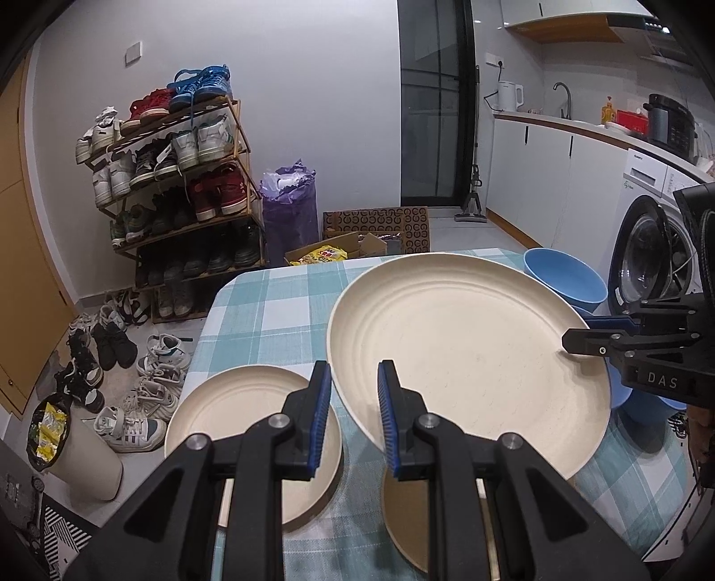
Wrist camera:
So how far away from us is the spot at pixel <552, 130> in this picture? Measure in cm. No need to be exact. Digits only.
105
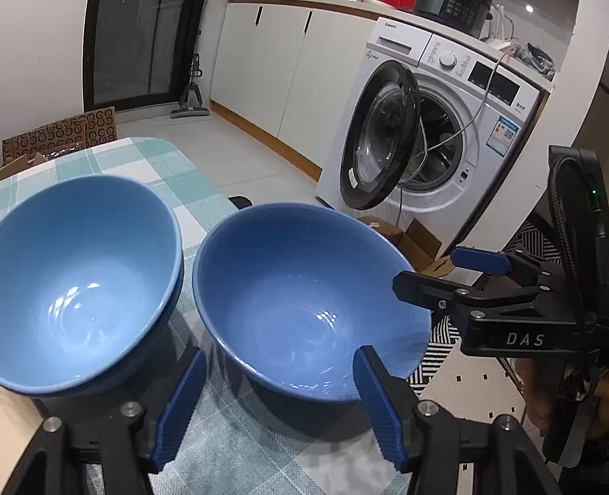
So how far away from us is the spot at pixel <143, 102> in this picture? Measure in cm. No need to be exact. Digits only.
151
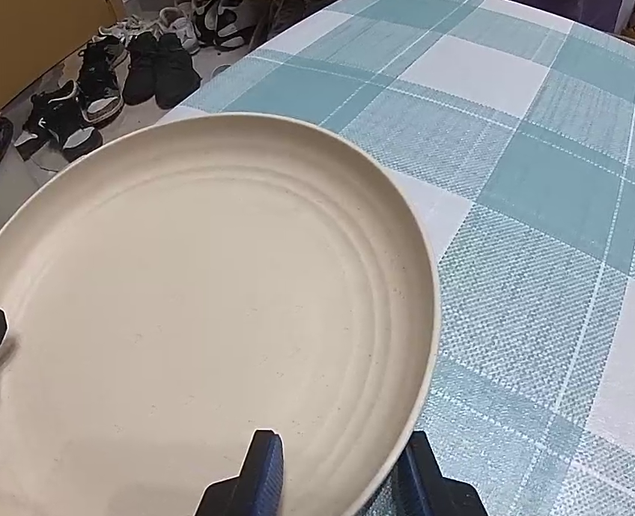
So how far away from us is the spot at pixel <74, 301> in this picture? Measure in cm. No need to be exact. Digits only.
18
